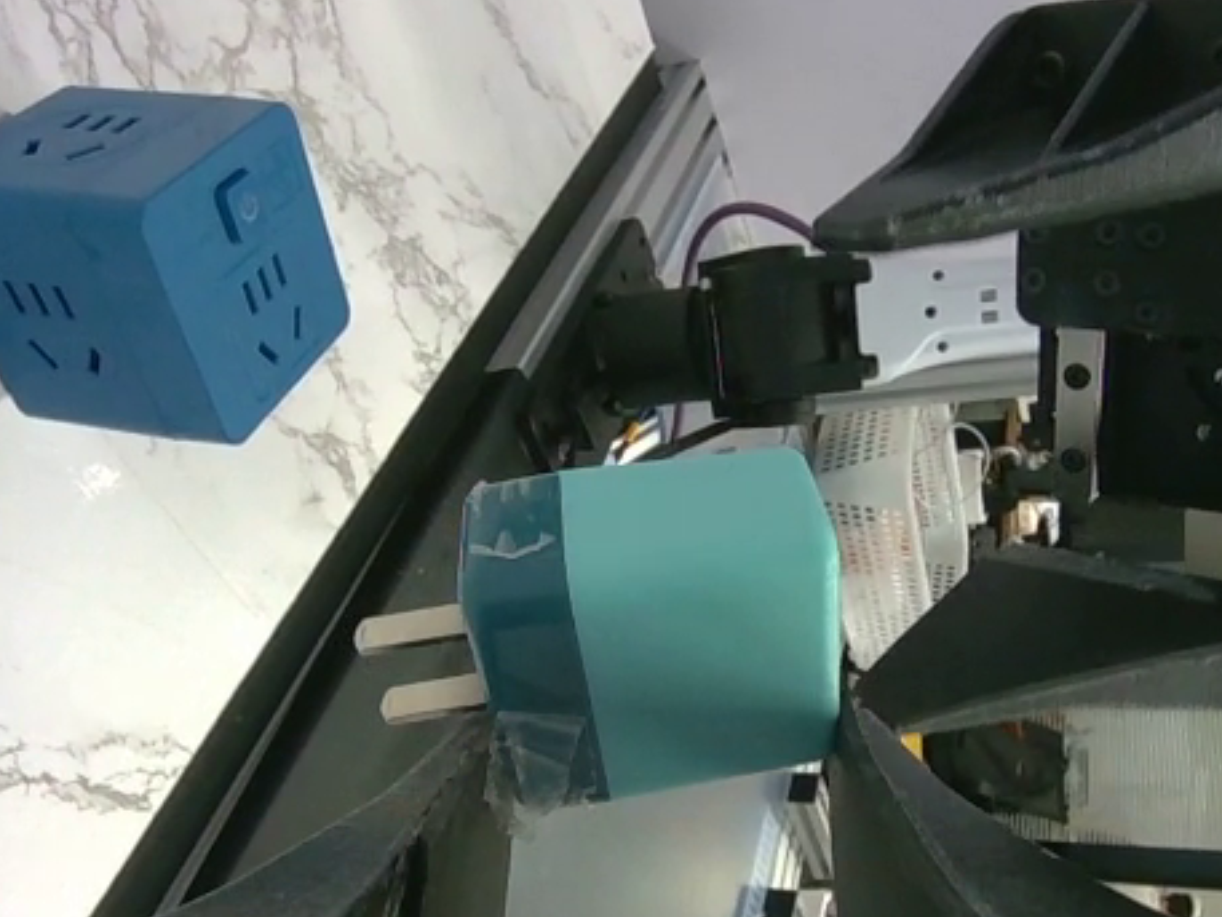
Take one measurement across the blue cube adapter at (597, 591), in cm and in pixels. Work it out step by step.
True size ≈ 4.2 cm
Edge pixels: (582, 469), (622, 795)
Size in pixels = √((622 − 582)² + (795 − 469)²) = 328 px
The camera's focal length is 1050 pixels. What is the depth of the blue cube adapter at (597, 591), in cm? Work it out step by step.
Depth = focal length × true size / size in pixels = 1050 × 4.2 / 328 = 13.4 cm
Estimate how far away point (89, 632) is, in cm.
29.5
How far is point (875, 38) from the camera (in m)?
0.723
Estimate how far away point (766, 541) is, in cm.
12.3
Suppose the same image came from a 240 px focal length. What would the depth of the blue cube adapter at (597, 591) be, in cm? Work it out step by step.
Depth = focal length × true size / size in pixels = 240 × 4.2 / 328 = 3.1 cm
